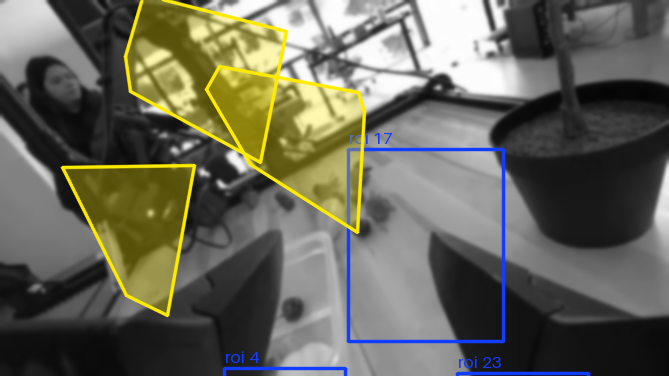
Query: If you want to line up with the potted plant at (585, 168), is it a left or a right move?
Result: right
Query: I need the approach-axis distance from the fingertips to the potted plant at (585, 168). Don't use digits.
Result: twelve centimetres
